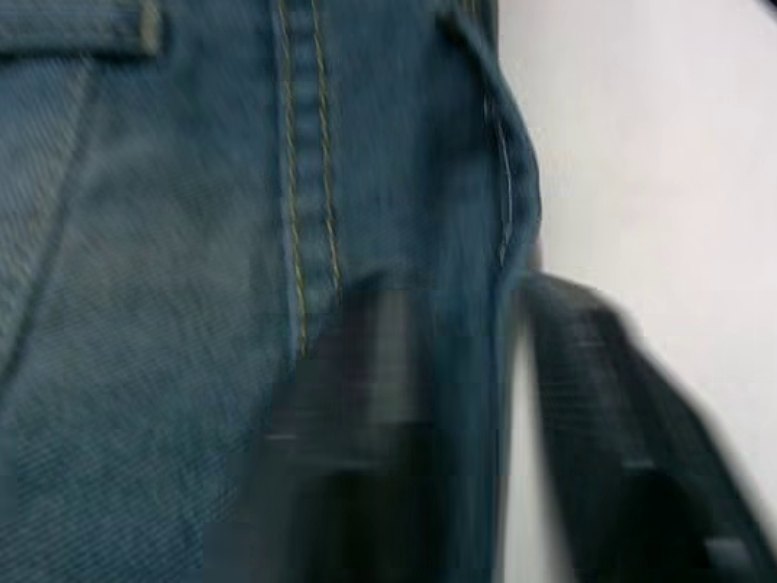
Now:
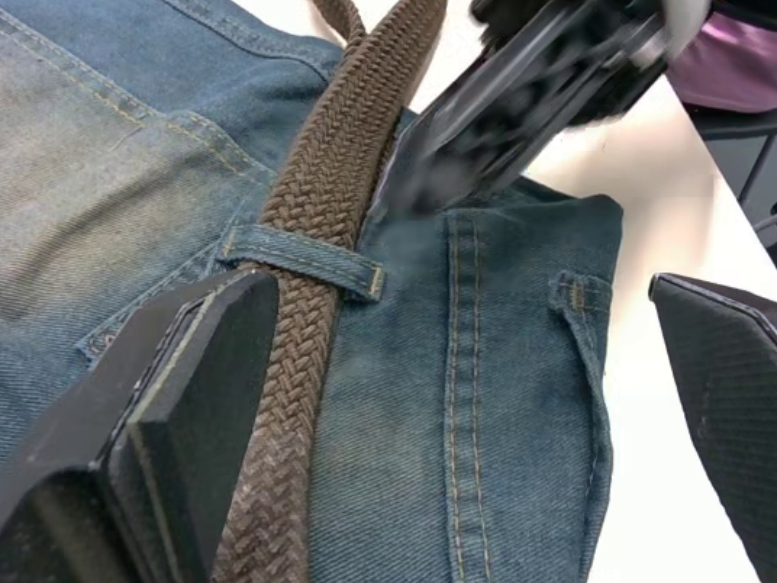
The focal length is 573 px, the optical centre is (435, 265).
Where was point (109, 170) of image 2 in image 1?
out of view
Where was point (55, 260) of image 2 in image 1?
out of view
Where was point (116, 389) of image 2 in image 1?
on the gripper
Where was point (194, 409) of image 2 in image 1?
on the gripper
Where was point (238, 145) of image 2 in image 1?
out of view
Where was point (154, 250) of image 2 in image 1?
out of view
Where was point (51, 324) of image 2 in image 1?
out of view
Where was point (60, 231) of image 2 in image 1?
out of view
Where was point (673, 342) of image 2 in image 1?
on the gripper
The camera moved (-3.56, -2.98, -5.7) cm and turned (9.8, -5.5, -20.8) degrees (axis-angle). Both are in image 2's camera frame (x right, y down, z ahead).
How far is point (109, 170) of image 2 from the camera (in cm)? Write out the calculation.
In image 1: out of view, so can't triangulate
Depth ≈ 23.0 cm
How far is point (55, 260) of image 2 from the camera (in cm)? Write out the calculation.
In image 1: out of view, so can't triangulate
Depth ≈ 20.2 cm
